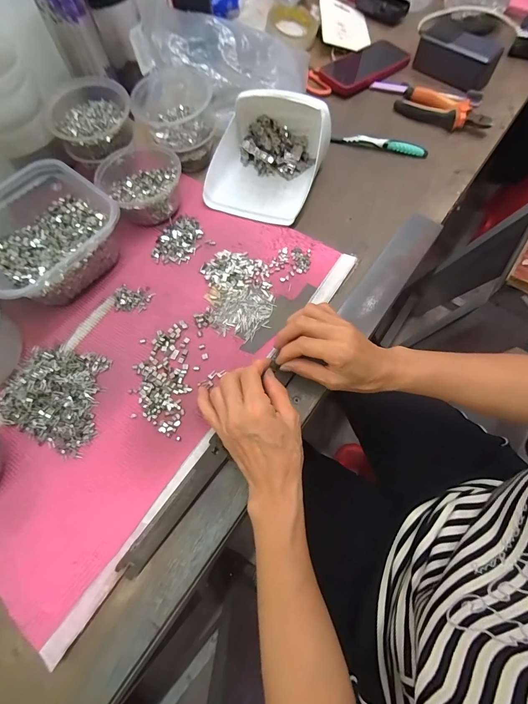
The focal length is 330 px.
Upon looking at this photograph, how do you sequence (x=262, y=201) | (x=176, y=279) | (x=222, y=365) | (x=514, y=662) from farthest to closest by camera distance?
(x=262, y=201) > (x=176, y=279) > (x=222, y=365) > (x=514, y=662)

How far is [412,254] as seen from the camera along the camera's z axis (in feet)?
1.458

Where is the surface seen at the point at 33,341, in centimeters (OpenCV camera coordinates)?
(-29.0, -1.3, 41.6)

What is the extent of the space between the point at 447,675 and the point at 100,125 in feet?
2.196

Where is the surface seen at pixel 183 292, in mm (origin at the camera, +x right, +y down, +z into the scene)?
(-106, -79, 437)

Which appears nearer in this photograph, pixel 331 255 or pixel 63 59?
pixel 331 255

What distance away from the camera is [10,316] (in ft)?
1.369

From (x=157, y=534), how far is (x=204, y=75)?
644mm

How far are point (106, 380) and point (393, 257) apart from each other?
1.300ft

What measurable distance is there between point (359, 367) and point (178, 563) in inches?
10.45

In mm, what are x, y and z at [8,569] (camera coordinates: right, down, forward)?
(-248, 211, 321)

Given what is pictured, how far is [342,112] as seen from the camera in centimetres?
57.1

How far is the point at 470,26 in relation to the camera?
62.5 centimetres

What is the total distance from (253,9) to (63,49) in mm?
423

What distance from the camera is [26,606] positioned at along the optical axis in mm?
305

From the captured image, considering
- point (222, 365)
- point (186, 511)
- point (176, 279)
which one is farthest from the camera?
point (176, 279)

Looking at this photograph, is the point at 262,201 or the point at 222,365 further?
the point at 262,201

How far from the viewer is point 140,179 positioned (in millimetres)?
493

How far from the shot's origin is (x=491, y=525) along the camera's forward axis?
0.906ft

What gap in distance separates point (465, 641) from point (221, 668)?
61.8cm

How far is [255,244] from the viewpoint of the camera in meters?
0.460

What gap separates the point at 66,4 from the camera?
440mm

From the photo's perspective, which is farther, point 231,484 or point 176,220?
point 176,220
